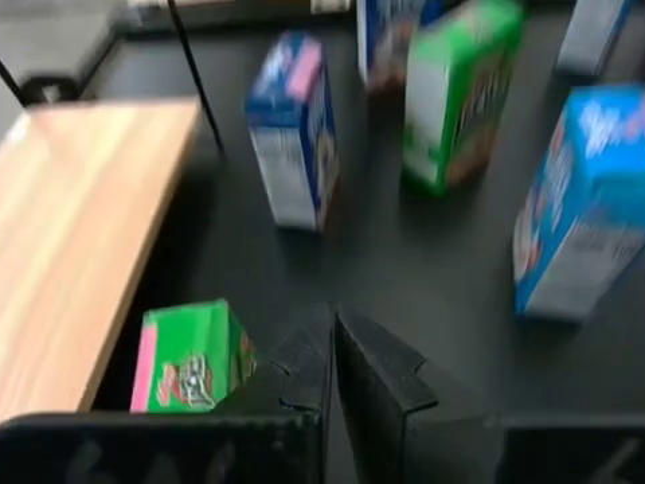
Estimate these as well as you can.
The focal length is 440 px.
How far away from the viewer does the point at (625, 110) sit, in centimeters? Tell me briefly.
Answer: The point at (625, 110) is at a depth of 22.7 cm.
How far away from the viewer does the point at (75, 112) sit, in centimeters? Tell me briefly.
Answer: The point at (75, 112) is at a depth of 42.3 cm.
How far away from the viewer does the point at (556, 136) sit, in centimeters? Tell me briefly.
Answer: The point at (556, 136) is at a depth of 26.1 cm.
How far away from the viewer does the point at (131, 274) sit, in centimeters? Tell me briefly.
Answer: The point at (131, 274) is at a depth of 29.6 cm.
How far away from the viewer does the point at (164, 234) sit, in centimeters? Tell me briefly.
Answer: The point at (164, 234) is at a depth of 37.2 cm.
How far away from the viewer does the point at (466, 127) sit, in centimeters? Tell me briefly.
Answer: The point at (466, 127) is at a depth of 32.9 cm.
